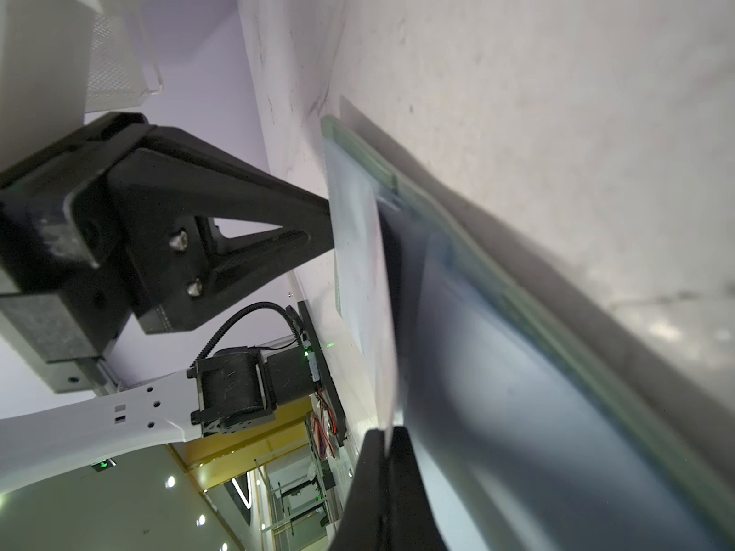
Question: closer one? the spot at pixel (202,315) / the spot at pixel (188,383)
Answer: spot at pixel (202,315)

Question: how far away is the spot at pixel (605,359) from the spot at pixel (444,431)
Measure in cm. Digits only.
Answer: 5

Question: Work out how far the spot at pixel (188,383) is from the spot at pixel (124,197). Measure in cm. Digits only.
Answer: 30

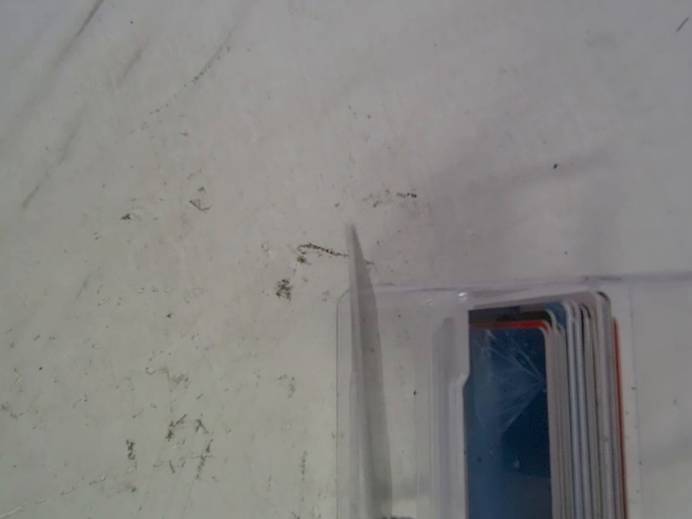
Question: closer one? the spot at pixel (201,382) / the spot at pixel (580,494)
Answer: spot at pixel (580,494)

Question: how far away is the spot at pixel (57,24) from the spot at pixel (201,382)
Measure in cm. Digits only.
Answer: 18

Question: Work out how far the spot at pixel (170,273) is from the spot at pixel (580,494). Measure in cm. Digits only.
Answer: 18

